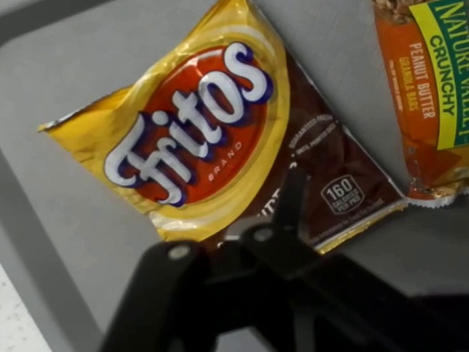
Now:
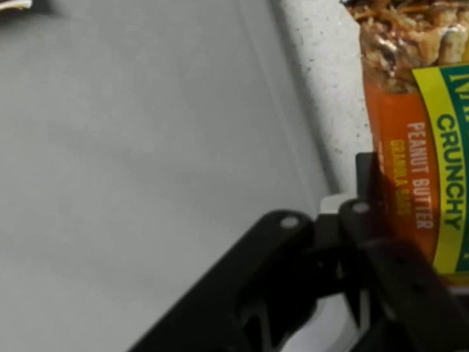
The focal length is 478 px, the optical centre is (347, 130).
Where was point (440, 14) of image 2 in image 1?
moved
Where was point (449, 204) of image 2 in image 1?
moved
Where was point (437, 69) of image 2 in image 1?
moved
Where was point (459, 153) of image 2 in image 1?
moved
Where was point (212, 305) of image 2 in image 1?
on the gripper
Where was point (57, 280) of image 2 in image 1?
out of view
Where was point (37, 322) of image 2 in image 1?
out of view
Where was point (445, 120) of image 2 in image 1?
moved
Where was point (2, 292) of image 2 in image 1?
out of view
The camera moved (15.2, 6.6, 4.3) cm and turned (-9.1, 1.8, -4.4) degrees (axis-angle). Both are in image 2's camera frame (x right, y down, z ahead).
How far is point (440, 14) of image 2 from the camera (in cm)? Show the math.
In image 1: it moved, so can't triangulate
Estimated depth ≈ 12.8 cm
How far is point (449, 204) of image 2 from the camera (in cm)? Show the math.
In image 1: it moved, so can't triangulate
Estimated depth ≈ 14.3 cm
